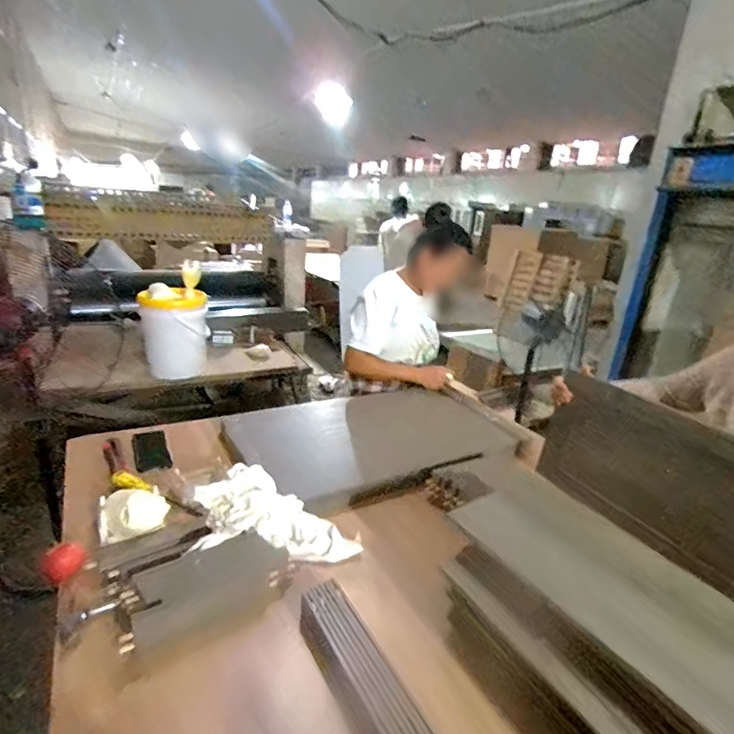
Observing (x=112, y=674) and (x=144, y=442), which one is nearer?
(x=112, y=674)

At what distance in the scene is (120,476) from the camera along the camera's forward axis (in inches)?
38.47

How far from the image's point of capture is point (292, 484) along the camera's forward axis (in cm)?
137.4

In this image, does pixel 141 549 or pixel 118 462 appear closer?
pixel 141 549

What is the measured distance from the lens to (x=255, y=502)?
0.82 meters

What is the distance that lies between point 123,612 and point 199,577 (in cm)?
11.4

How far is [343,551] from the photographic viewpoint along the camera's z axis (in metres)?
0.86

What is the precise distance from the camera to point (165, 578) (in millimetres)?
731

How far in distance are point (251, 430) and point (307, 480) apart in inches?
9.36

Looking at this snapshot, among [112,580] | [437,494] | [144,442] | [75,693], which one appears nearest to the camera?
[75,693]

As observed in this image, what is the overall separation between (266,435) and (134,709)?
76.0 centimetres

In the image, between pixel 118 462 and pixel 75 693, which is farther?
pixel 118 462

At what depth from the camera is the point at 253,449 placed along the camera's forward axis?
1340 millimetres

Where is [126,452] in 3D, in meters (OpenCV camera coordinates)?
(-0.617, 0.220, 1.138)

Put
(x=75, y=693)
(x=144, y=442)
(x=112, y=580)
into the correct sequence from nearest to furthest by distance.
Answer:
(x=75, y=693), (x=112, y=580), (x=144, y=442)

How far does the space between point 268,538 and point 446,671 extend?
37.0cm

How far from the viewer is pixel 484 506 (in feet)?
3.35

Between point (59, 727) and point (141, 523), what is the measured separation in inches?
12.47

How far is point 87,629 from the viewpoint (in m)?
0.66

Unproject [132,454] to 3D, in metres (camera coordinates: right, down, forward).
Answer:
(-0.604, 0.226, 1.142)

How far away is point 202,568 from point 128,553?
147 mm

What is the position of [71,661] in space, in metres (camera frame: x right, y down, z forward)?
(-0.411, 0.410, 0.618)

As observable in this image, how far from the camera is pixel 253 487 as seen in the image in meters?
0.85
